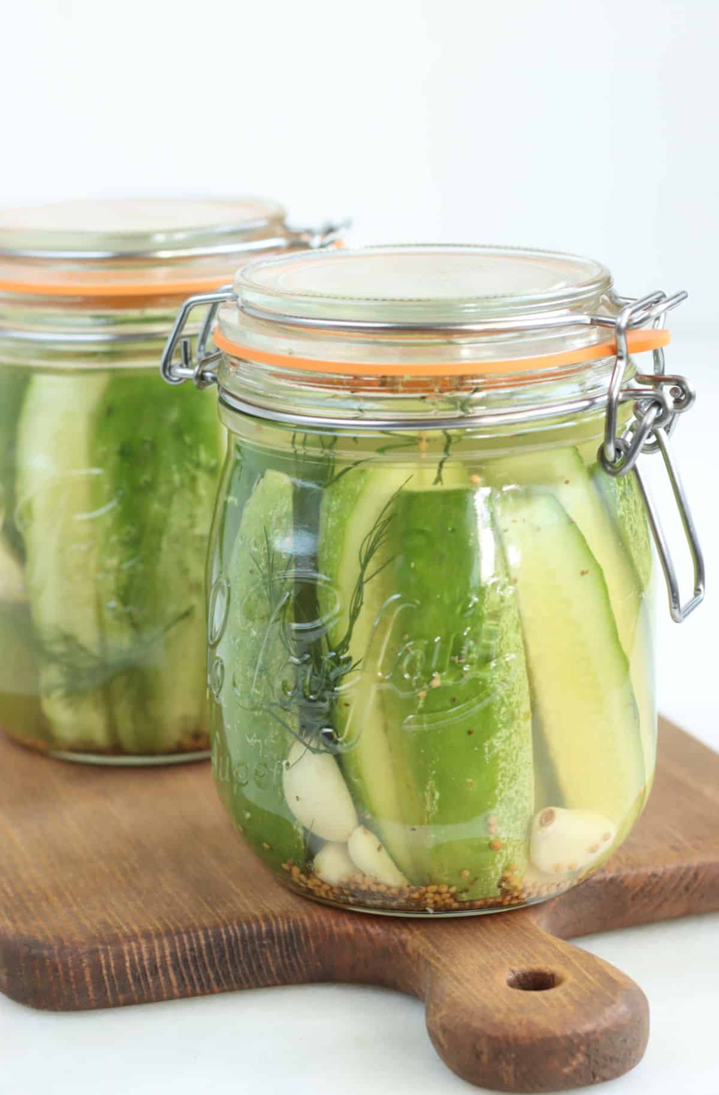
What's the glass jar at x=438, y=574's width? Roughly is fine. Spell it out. eleven centimetres
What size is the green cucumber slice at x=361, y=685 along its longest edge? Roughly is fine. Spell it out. nine centimetres
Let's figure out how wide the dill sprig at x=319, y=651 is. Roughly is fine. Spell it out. two centimetres
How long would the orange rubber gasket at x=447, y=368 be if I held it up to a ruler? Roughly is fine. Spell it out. ten centimetres
